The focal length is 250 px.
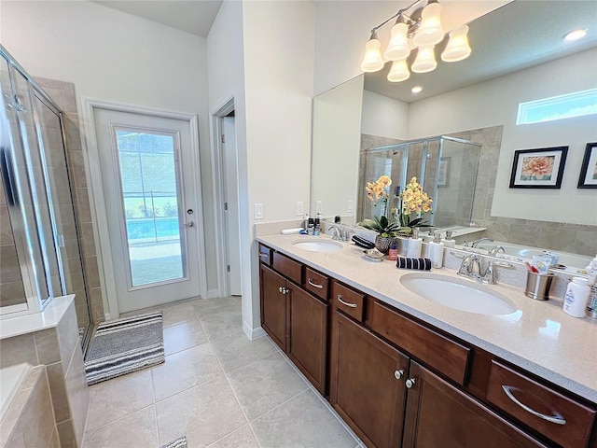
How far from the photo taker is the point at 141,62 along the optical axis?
2.29 m

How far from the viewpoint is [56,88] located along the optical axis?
201cm

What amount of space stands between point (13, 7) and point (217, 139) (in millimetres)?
1642

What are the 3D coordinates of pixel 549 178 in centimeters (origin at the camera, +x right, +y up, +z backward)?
(104, 19, -102)

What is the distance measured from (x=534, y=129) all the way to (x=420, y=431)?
1317mm

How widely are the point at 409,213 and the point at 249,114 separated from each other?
135 centimetres

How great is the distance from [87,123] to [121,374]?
81.7 inches

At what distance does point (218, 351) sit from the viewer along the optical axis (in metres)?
2.00

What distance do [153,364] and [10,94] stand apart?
1.94 m

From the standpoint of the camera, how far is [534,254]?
1071 mm

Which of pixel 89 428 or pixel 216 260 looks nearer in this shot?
pixel 89 428

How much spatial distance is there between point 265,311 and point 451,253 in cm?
143

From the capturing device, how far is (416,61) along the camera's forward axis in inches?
56.9

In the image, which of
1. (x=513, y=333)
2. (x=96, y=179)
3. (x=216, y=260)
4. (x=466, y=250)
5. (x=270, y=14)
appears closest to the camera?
(x=513, y=333)

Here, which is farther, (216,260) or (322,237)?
(216,260)

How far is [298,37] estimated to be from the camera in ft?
6.60

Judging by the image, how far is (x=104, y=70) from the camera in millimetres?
2160

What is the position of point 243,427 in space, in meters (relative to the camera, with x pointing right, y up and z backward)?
(-0.31, -1.15, -1.38)

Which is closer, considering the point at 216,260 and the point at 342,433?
the point at 342,433

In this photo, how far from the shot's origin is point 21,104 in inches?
60.6

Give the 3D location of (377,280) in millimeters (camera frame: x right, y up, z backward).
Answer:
(370, -265, -1152)

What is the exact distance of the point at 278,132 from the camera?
2.01 metres

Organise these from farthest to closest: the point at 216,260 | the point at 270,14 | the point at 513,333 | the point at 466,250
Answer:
the point at 216,260 > the point at 270,14 > the point at 466,250 > the point at 513,333
